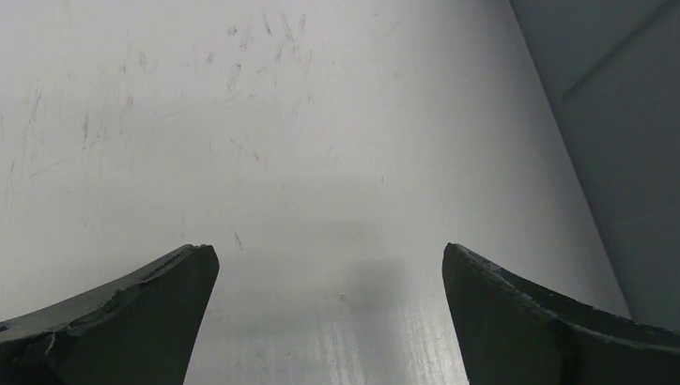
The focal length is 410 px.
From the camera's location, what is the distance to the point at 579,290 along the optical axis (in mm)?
197

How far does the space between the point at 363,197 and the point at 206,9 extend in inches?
5.44

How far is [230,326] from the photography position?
176 millimetres

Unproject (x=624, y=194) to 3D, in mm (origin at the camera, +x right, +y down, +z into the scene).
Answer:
(132, 1, 192)

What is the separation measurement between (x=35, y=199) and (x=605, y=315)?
22.1 cm

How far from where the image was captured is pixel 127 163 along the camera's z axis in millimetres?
194

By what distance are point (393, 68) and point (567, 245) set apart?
0.423 ft

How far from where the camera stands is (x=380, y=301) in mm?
186

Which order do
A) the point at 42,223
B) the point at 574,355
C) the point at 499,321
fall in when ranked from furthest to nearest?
the point at 42,223
the point at 499,321
the point at 574,355

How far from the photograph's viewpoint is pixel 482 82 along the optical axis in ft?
0.754

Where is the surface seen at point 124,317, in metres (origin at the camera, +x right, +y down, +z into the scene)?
(-0.048, 0.028, 0.088)

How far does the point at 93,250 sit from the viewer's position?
18.0 centimetres

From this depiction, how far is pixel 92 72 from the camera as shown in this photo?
20.6 centimetres

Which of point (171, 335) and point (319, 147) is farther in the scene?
point (319, 147)

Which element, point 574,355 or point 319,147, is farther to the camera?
point 319,147

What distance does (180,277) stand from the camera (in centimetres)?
12.1

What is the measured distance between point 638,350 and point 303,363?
142 millimetres

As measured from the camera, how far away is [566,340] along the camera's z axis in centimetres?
7.2

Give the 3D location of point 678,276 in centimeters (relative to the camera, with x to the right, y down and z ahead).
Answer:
(14.1, 3.5, 17.1)

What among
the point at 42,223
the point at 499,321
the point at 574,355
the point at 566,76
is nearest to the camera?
the point at 574,355

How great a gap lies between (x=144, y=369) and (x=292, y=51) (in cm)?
17.7

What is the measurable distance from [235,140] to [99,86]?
0.076 m

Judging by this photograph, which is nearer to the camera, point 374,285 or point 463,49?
point 374,285
